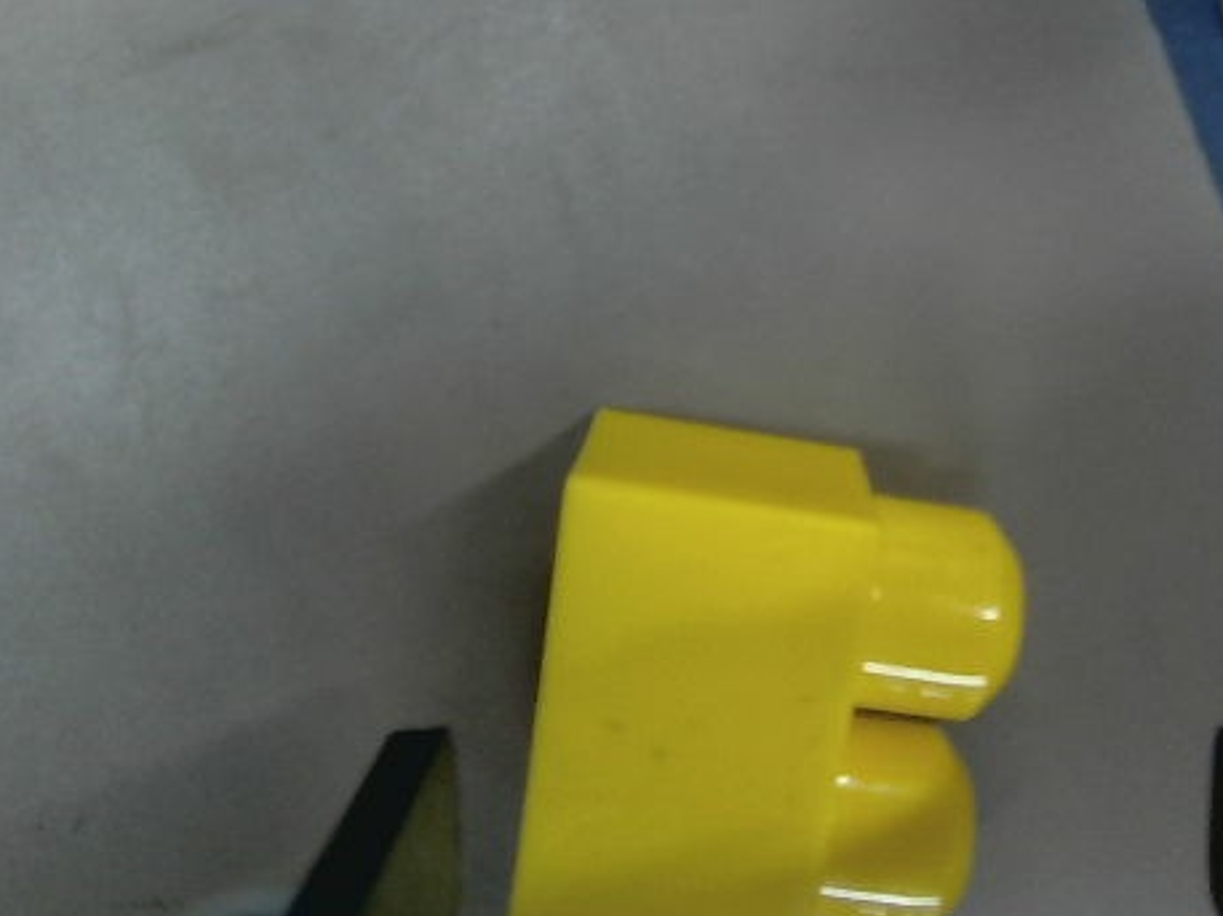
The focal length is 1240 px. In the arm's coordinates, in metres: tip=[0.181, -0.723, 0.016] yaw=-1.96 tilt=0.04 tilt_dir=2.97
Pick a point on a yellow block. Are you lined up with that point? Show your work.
Yellow block: at (749, 602)
Spot straight below the gripper: (842, 745)
Error right in the image ≈ -0.012 m
Error up in the image ≈ 0.023 m
Image right, in the arm's axes = (cos(yaw), sin(yaw)) = (cos(-1.96), sin(-1.96)) = (-0.379, -0.925)
Image up, in the arm's axes = (-sin(yaw), cos(yaw)) = (0.925, -0.379)
Move = error right × image right + error up × image up = -0.012 × (-0.379, -0.925) + 0.023 × (0.925, -0.379) = (0.026, 0.002) m
Target = tip + move = (0.181, -0.723) + (0.026, 0.002) = (0.207, -0.721) m
Distance to move = √(0.026² + 0.002²) = 0.026 m
Lined up (within 0.02 m)? 0.026 ≥ 0.02, so no
